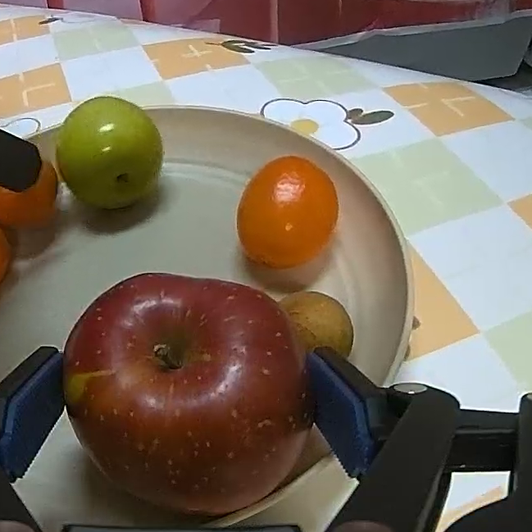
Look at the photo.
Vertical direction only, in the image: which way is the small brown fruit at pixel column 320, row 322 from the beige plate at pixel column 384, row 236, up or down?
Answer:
down
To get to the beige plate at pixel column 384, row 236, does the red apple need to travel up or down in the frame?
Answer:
up
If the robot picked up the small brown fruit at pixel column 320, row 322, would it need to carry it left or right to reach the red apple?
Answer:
left
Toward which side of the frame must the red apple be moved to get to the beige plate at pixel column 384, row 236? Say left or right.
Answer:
right
